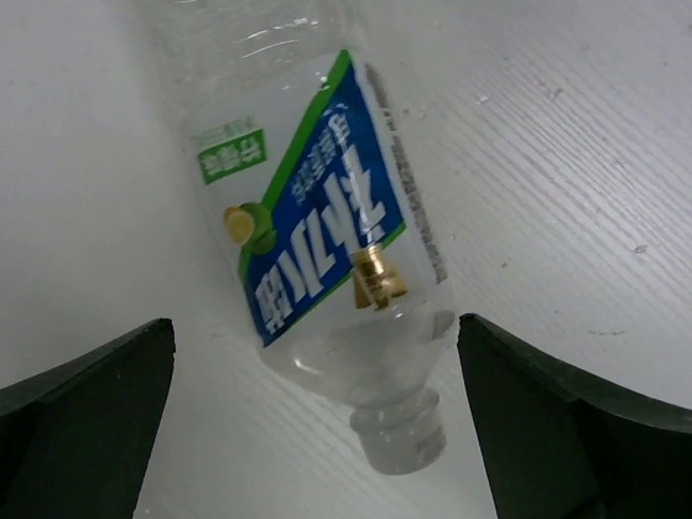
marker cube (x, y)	no marker cube in this image
distance camera to the blue-and-green label at (318, 223)	0.131 metres
